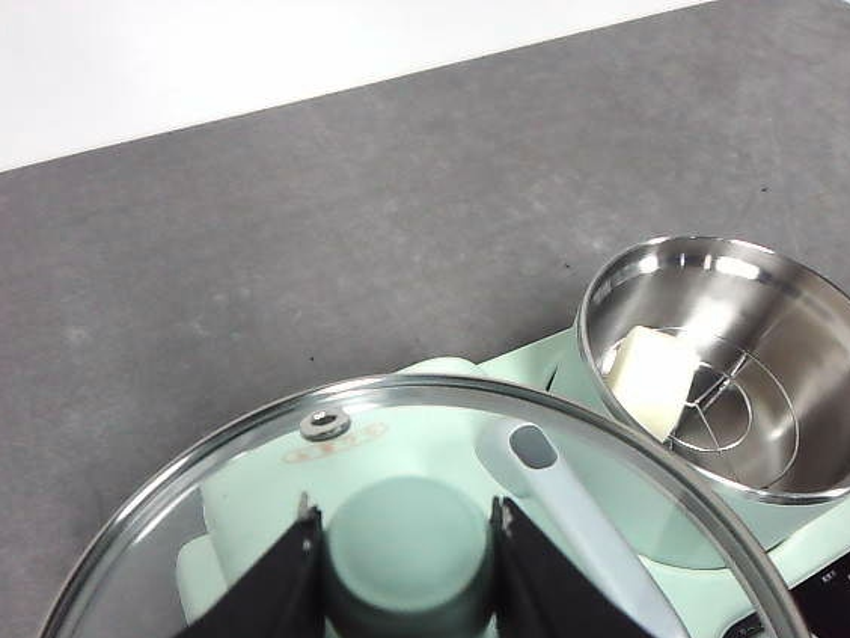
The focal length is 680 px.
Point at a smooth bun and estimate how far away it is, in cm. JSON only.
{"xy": [650, 380], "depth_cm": 34.6}
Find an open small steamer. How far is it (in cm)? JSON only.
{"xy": [820, 453], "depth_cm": 36.5}
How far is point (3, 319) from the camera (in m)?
0.49
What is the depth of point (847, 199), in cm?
63.0
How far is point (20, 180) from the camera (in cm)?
56.9
